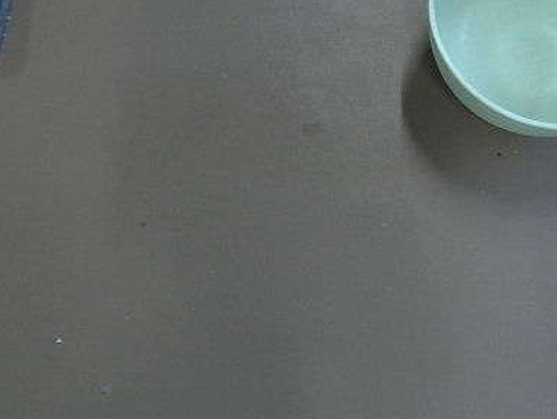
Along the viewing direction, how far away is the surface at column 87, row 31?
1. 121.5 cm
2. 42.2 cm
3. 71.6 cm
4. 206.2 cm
2.
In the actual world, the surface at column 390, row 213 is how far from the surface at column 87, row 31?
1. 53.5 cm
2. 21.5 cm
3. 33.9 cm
2.
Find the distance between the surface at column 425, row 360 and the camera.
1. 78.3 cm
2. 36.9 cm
2.
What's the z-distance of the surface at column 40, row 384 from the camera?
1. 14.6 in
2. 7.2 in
1.
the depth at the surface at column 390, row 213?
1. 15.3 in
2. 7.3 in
1.
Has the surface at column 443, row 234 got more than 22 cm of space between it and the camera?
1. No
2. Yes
2.
